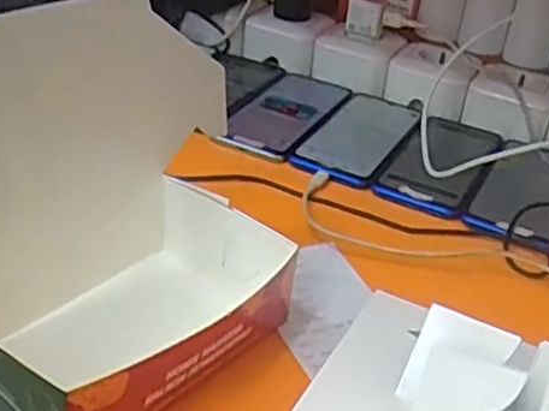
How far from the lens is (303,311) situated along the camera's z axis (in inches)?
19.77

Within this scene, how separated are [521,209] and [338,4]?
0.369 meters

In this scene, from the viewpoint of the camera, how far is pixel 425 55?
0.785 meters

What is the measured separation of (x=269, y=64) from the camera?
33.02 inches

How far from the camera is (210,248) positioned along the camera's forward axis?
0.511 metres

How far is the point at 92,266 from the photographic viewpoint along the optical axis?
48.9 centimetres

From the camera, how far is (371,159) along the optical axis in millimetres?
683

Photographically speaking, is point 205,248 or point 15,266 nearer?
point 15,266

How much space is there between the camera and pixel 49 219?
460 millimetres

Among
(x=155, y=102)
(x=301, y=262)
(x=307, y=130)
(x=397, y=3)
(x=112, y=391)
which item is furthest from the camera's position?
(x=397, y=3)

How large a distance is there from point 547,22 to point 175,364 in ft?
1.925

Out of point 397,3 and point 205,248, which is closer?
point 205,248

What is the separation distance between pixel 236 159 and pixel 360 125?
180 millimetres

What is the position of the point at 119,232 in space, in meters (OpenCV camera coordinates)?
(-0.098, 0.017, 0.495)

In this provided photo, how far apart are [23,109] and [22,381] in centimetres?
14.7

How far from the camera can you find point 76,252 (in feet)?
1.573

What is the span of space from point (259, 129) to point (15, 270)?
0.305 metres

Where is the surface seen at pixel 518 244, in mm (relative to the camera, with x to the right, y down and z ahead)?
(184, 30, 583)

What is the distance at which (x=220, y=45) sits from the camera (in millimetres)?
842

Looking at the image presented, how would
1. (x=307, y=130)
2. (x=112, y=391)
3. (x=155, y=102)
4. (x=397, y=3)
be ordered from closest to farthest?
(x=112, y=391), (x=155, y=102), (x=307, y=130), (x=397, y=3)

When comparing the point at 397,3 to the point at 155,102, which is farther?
the point at 397,3

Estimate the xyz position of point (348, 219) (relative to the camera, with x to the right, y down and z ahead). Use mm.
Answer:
(57, 11, 602)

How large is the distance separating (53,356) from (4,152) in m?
0.136
